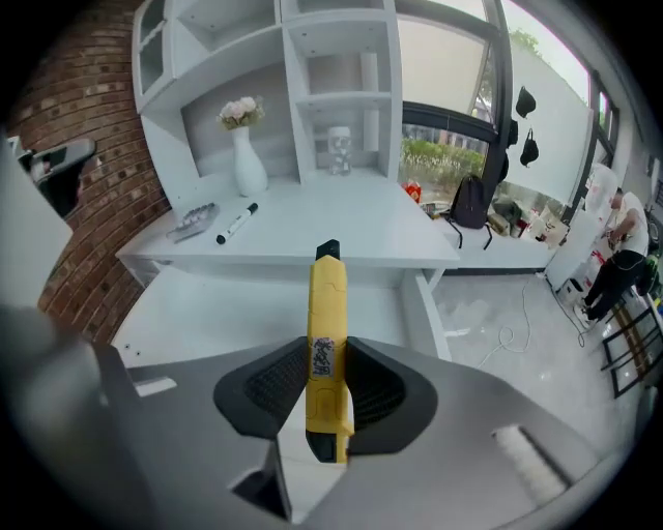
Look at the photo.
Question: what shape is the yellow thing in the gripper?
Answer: it's long and narrow, like a slim bar.

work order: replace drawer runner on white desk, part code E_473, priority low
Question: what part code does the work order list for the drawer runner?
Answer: the part code is E_473.

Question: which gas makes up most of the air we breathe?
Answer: nitrogen

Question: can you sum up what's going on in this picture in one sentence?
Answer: a gripper is holding an object in front of a white desk with an open drawer and shelves above it, in a room with big windows and a person off to the right.

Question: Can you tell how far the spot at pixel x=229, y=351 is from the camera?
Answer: 22.5 cm

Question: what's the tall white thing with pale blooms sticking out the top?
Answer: it's a vase with flowers in it.

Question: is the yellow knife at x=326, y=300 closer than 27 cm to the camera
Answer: yes

